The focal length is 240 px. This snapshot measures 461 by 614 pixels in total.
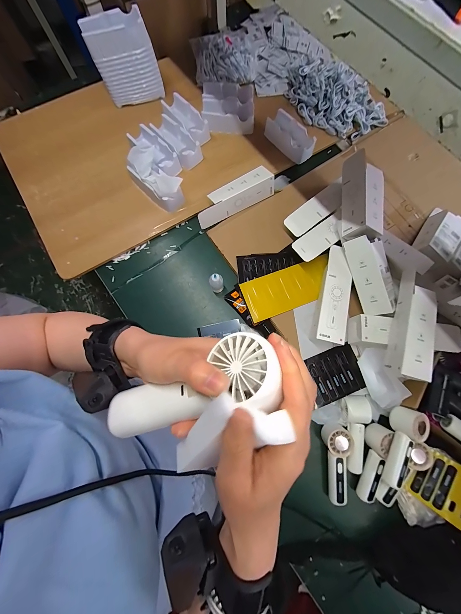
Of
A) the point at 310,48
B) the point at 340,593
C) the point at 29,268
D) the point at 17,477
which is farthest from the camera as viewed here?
the point at 29,268

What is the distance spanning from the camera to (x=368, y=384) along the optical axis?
0.559 meters

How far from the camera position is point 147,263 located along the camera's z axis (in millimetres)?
664

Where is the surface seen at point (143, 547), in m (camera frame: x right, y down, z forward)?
(-0.078, 0.218, 0.234)

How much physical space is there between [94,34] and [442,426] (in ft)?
4.019

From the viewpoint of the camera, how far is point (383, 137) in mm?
733

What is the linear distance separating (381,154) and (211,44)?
2.187 feet

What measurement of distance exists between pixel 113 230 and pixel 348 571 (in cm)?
96.3

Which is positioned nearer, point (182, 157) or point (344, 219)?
point (344, 219)

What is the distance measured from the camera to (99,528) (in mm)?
208

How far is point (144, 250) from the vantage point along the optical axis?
26.52 inches

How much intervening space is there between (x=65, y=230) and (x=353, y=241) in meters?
0.758

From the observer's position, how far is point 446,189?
70.4 cm

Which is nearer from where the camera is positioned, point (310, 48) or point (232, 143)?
point (232, 143)

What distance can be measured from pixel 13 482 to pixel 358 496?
62.8cm

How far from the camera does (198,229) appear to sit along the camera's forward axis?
68.6cm

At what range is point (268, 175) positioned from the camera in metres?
0.633

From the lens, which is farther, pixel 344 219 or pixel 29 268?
pixel 29 268

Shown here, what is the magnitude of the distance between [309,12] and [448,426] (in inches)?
29.69

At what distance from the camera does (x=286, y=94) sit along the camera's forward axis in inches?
30.59

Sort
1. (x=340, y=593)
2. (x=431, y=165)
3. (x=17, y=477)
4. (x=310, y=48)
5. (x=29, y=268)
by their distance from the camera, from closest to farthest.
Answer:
1. (x=17, y=477)
2. (x=340, y=593)
3. (x=431, y=165)
4. (x=310, y=48)
5. (x=29, y=268)

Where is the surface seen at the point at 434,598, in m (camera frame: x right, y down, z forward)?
(0.374, 0.526, 0.447)

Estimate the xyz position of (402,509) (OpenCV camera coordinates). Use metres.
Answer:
(0.380, 0.440, 0.532)
